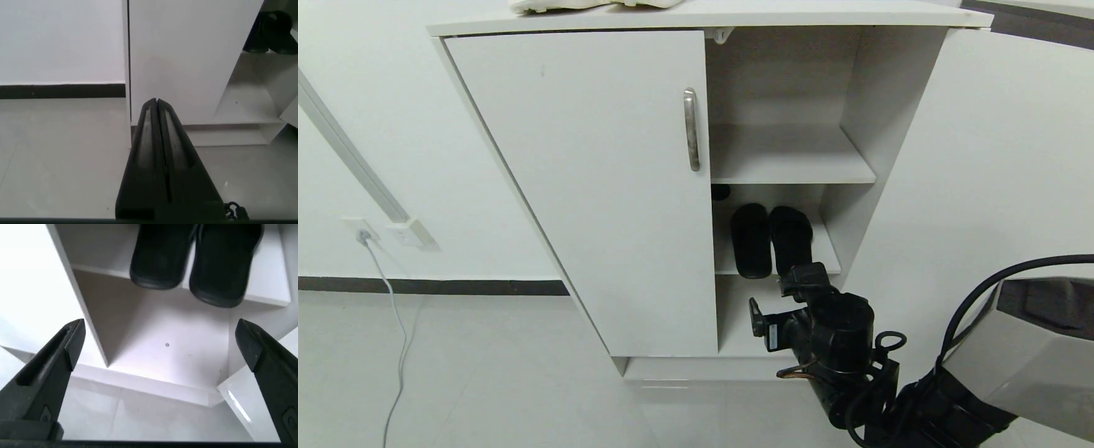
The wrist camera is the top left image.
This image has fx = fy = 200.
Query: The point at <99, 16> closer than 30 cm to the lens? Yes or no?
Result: No
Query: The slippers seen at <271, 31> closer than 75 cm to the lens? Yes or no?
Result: Yes
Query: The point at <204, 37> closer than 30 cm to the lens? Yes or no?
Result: No
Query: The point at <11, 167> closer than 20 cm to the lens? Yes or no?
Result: No
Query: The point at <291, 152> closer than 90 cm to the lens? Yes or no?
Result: Yes
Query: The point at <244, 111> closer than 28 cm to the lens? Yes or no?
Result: No
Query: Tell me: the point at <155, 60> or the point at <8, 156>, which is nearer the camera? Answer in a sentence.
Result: Between the point at <155, 60> and the point at <8, 156>, the one that comes first in depth is the point at <155, 60>.
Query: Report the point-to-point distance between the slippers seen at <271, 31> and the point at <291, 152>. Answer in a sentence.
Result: The segment joining the slippers seen at <271, 31> and the point at <291, 152> has a length of 43.2 cm.
